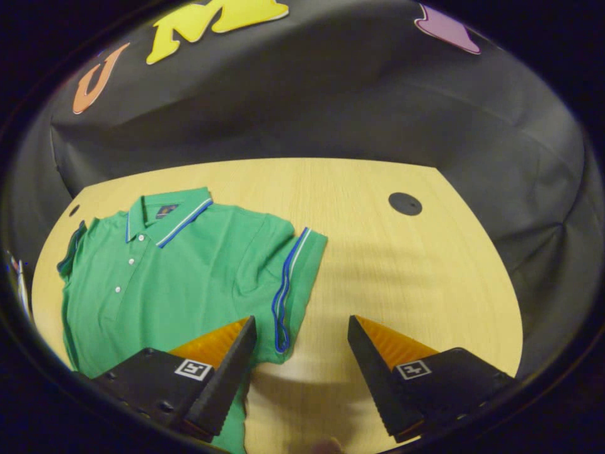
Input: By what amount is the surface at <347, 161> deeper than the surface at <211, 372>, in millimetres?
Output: 313
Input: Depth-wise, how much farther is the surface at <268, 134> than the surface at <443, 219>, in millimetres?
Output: 111
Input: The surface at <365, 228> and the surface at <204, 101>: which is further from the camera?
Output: surface at <204, 101>
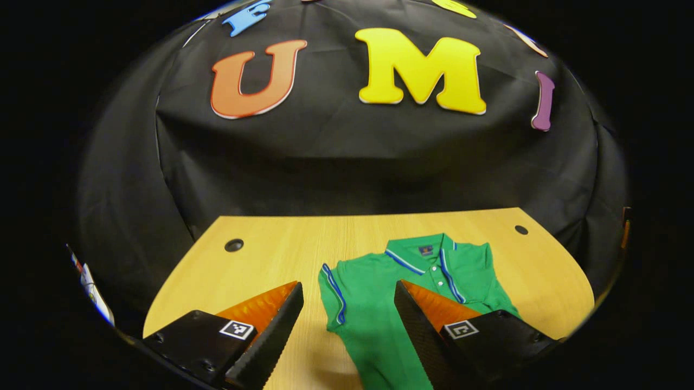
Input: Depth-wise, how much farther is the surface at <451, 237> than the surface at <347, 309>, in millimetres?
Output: 174
